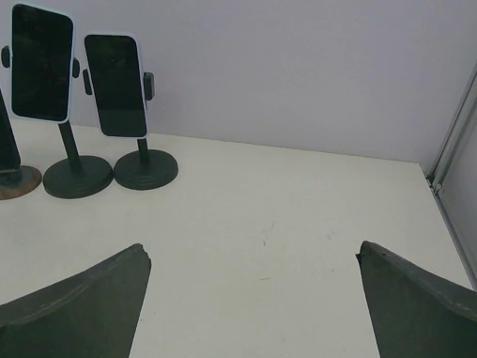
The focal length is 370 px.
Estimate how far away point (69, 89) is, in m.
0.520
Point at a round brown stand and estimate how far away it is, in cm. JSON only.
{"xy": [0, 184], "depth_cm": 59.3}
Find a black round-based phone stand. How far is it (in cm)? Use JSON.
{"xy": [136, 174], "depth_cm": 63.2}
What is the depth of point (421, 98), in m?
0.669
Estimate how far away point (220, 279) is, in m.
0.482
